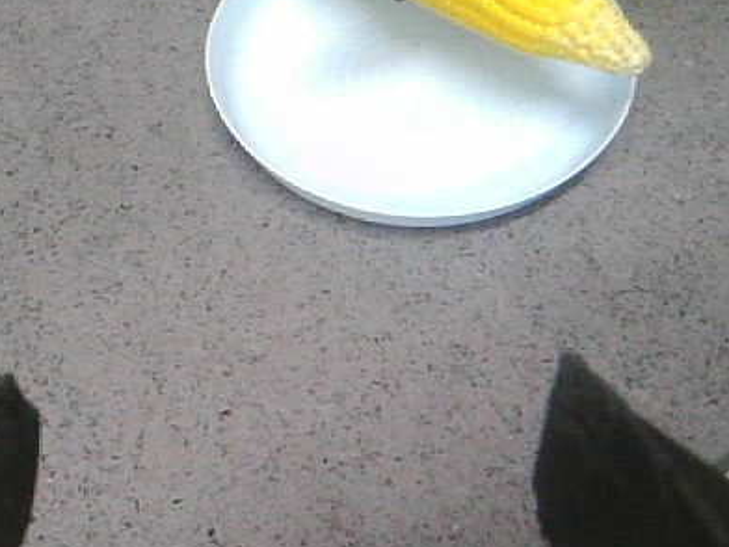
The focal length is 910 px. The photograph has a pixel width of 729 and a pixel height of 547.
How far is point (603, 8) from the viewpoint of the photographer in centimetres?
34.2

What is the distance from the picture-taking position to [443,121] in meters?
0.389

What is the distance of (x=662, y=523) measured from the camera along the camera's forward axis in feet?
0.296

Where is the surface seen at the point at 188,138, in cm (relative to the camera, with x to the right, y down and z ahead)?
(-7.6, -5.8, 38.6)

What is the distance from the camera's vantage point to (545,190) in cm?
35.5

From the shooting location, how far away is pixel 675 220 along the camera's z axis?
1.207 feet

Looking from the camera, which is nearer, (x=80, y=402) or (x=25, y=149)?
(x=80, y=402)

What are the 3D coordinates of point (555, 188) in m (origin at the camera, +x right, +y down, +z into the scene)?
(0.073, -0.033, 0.359)

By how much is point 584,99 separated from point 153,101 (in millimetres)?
186

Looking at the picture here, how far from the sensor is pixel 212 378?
12.91 inches

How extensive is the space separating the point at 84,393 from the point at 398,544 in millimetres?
122

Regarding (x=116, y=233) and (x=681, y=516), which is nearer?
(x=681, y=516)

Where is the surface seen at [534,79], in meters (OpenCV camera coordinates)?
(0.074, -0.085, 0.402)

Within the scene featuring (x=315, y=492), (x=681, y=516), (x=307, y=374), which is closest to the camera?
(x=681, y=516)

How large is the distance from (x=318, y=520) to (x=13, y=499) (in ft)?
0.678

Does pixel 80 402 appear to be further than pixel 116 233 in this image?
No

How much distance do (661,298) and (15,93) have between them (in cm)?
28.5

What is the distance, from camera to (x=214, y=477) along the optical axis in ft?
1.013

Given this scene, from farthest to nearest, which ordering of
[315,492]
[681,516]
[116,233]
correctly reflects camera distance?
[116,233] > [315,492] > [681,516]

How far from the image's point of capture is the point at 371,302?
34.6 centimetres

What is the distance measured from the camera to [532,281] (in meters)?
0.352

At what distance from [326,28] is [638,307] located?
186 millimetres

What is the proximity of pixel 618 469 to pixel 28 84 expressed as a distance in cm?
36.8
